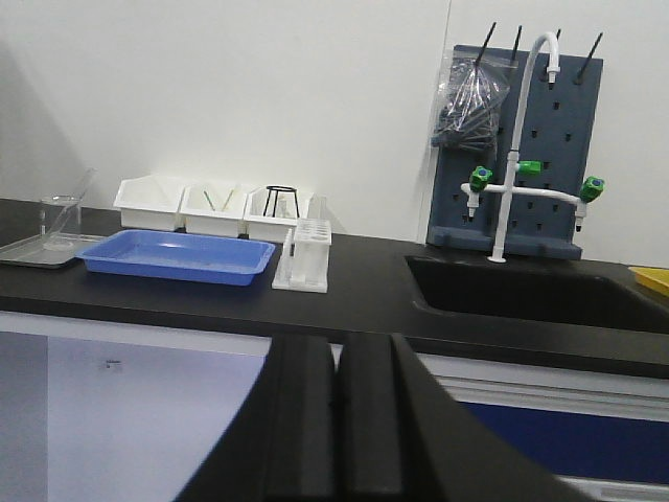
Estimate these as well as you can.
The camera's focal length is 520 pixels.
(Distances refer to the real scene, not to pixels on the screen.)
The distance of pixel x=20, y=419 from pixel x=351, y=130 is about one hundred four centimetres.
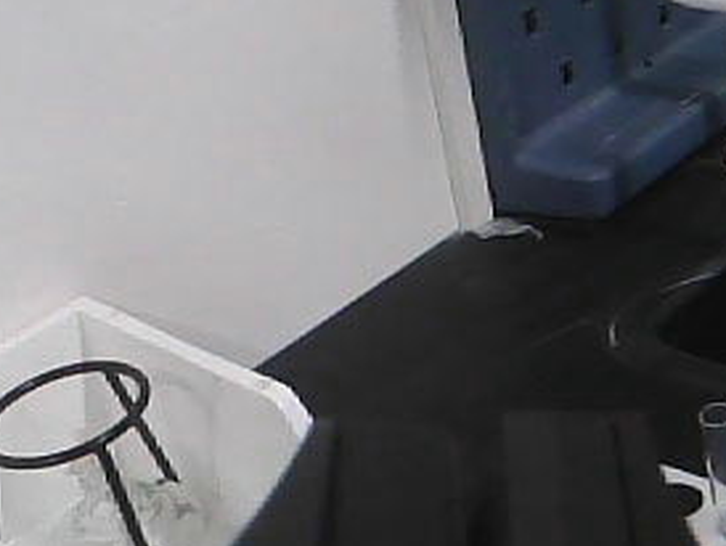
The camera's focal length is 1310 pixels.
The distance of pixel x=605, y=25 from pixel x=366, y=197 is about twenty-six centimetres.
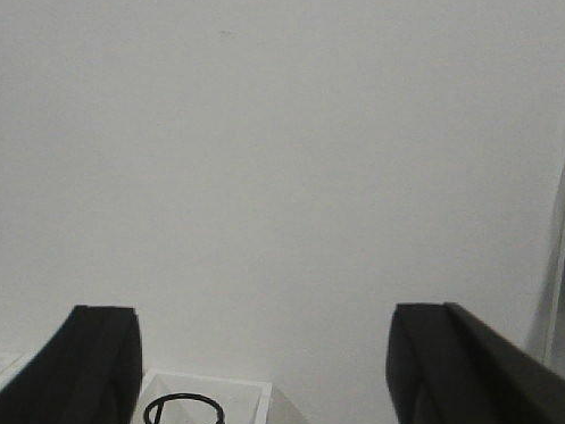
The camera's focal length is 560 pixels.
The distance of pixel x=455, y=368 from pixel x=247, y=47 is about sixty centimetres.
